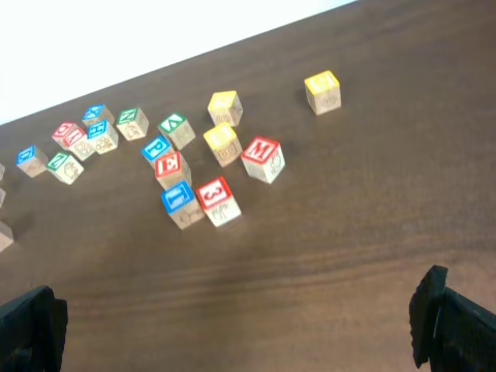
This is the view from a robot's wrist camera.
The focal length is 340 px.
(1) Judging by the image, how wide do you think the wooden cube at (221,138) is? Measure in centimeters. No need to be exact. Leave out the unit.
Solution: 3
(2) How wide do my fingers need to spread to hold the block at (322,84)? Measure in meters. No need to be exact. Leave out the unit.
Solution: 0.03
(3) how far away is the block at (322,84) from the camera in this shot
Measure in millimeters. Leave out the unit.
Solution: 367
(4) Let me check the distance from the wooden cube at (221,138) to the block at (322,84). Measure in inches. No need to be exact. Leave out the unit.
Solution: 5
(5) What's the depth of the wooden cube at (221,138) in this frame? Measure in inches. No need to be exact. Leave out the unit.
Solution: 14
